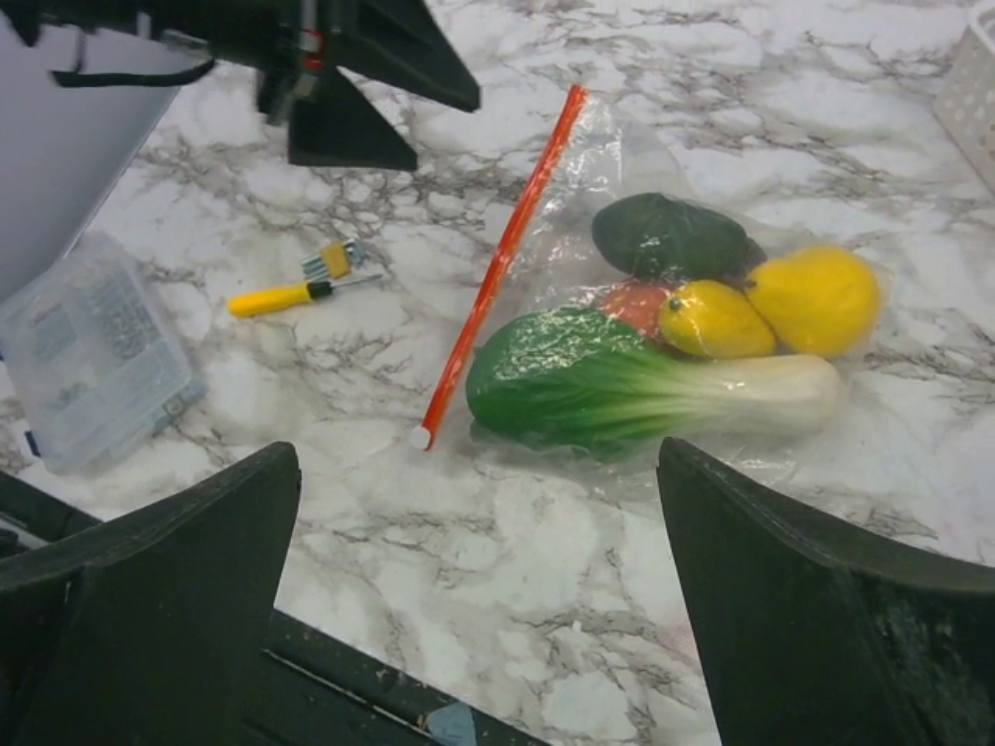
1. Would the hand remain short of the bag at column 641, row 314 following a 8.9 cm forward move along its axis?
Yes
2. How far should the hand move laterally to line up with the bag at column 641, row 314 (centimetres)?
right 9.6
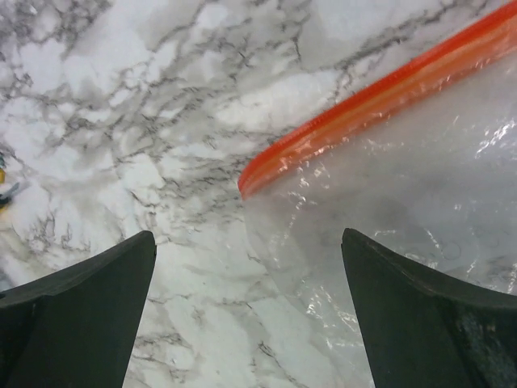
3. Would the hand remain short of the red-orange zipper at column 489, row 40 following a 2.3 cm forward move along its axis?
Yes
4. How far should the hand move laterally to line up with the red-orange zipper at column 489, row 40 (centimetres)?
right 9.5
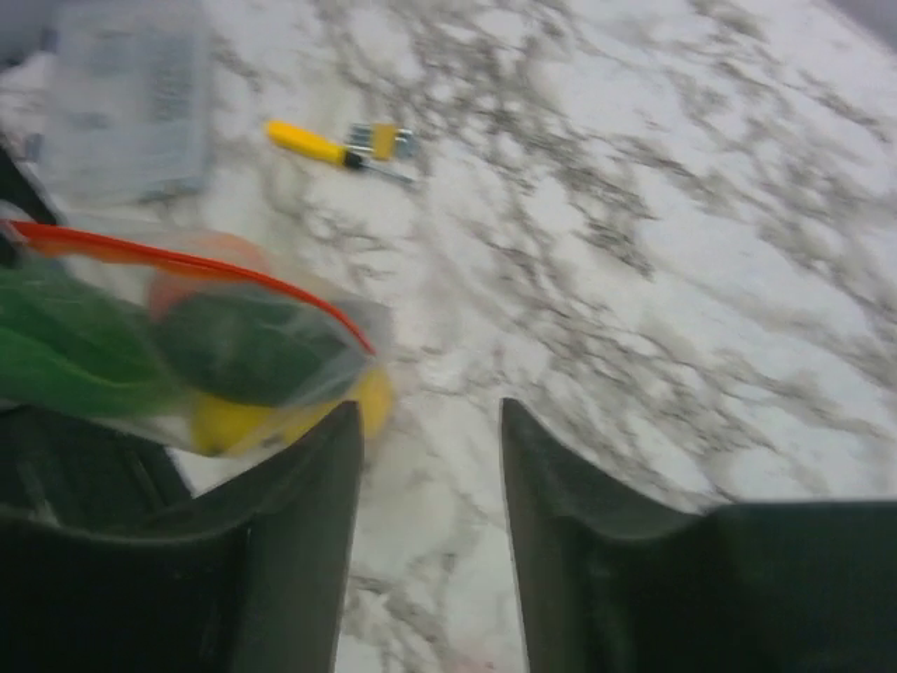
5. Would the hand remain short of the bag at column 191, row 342 following a 20 cm forward move along its axis?
No
6. How far should the hand move laterally to line up with the bag at column 191, row 342 (centimetres)?
left 10.6
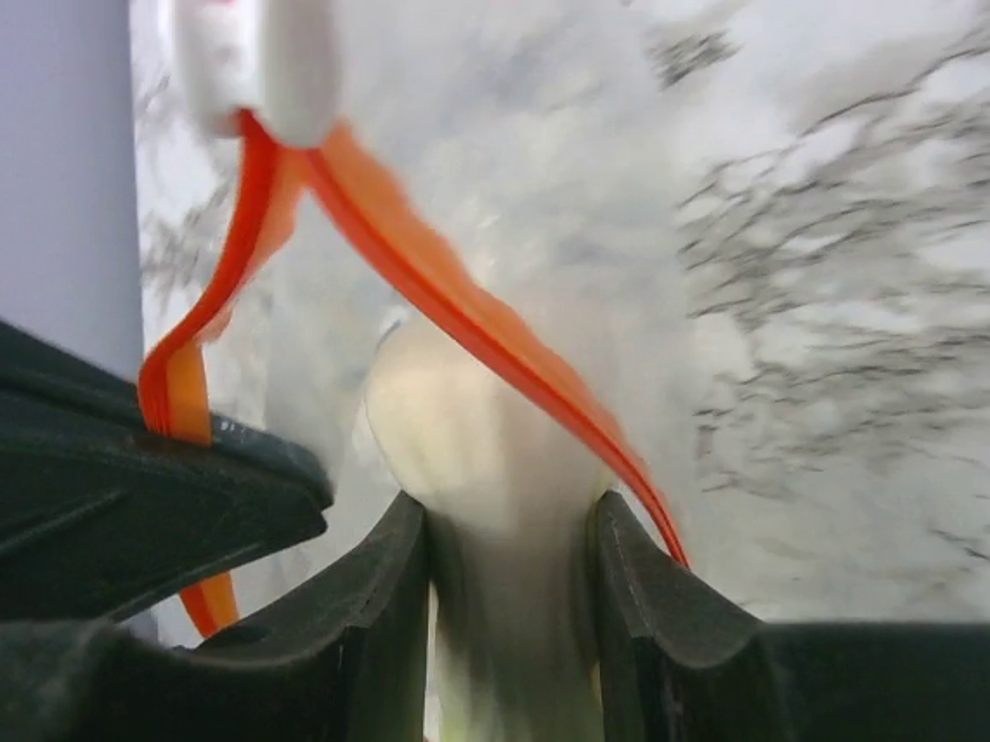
7. How far should the hand move laterally to line up with the white-to-green leafy vegetable at column 508, row 489 (centimetres)?
left 0.2
